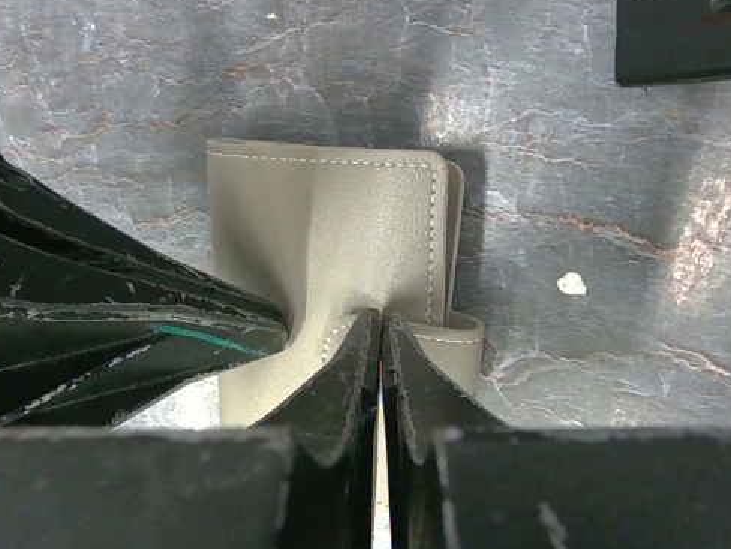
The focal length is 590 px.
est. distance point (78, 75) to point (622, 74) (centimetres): 17.9
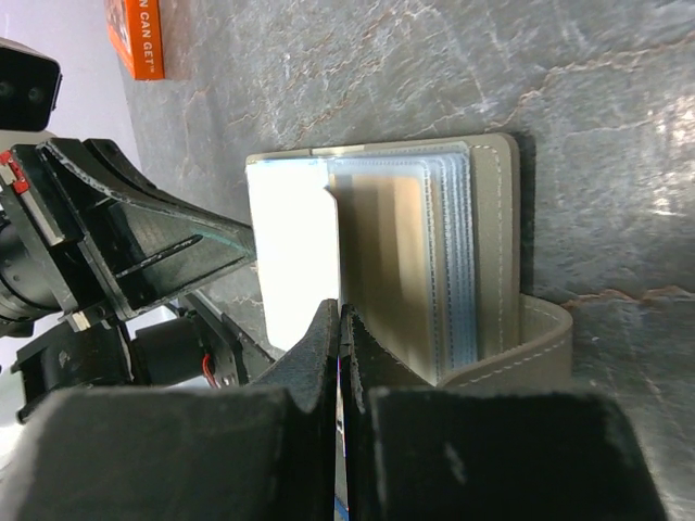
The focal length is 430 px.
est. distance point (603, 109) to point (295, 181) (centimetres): 12.6
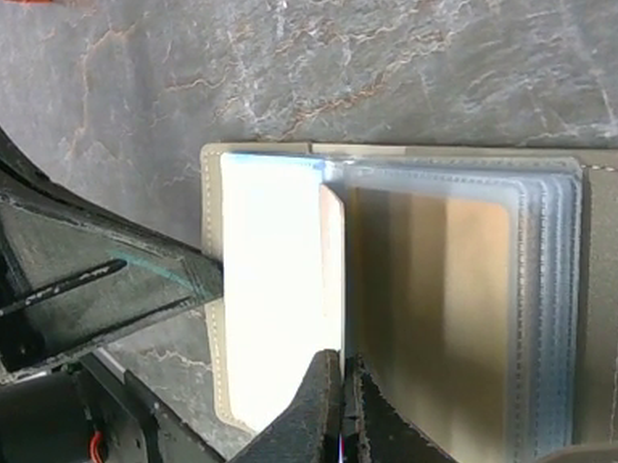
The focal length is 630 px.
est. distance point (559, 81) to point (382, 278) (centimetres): 5.9
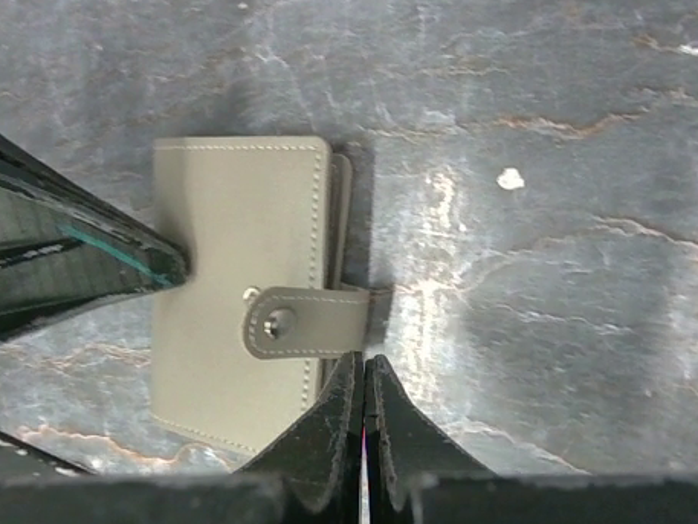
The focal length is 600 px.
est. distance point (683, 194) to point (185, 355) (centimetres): 16.6
